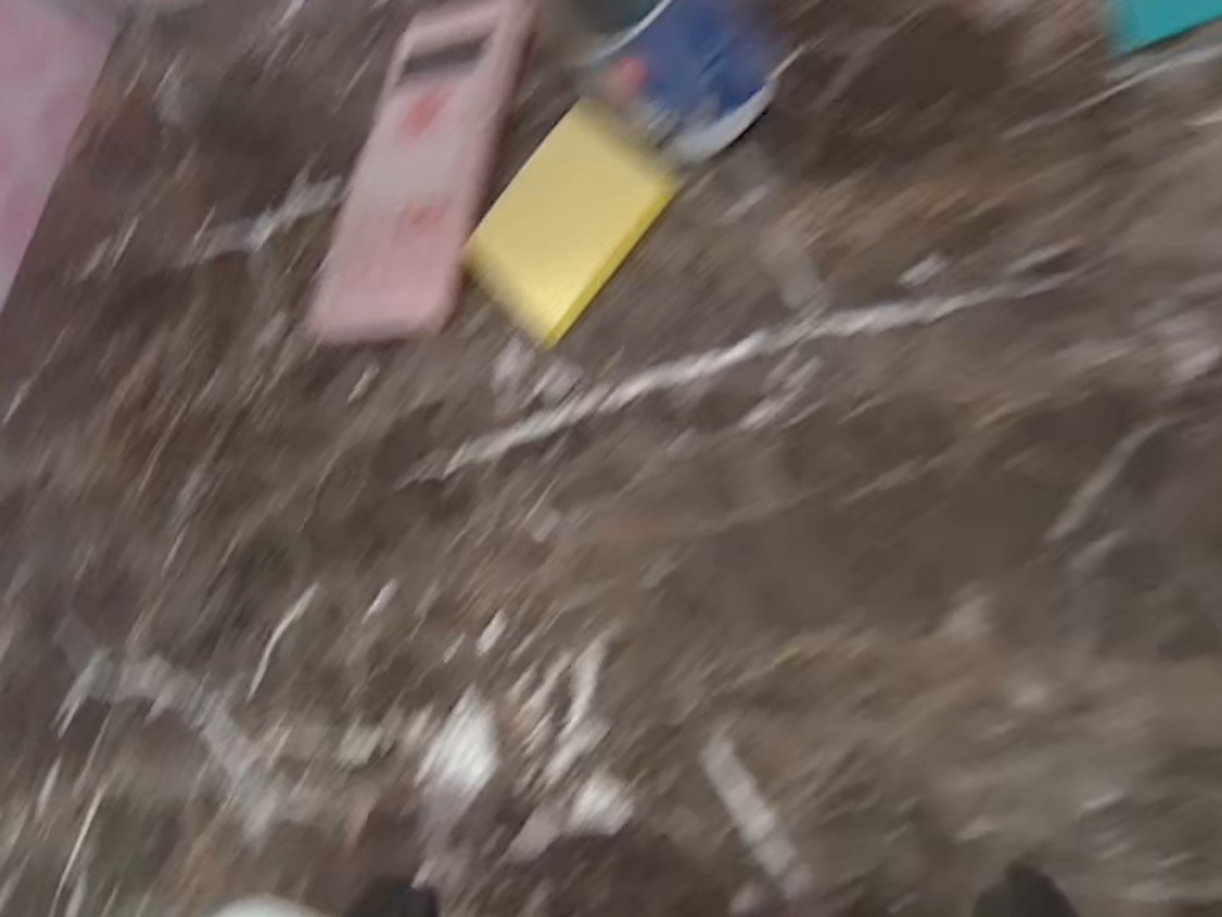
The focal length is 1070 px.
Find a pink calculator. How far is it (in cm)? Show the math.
Pixel: (417, 182)
Opposite edges: (373, 339), (465, 3)
Size in pixels = √((465 − 373)² + (339 − 3)²) = 348 px
Real size ≈ 16.8 cm
Depth = focal length × real size / size in pixels = 1070 × 16.8 / 348 = 51.7 cm
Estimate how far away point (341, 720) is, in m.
0.41
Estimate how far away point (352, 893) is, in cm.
37.9
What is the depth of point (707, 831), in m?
0.32
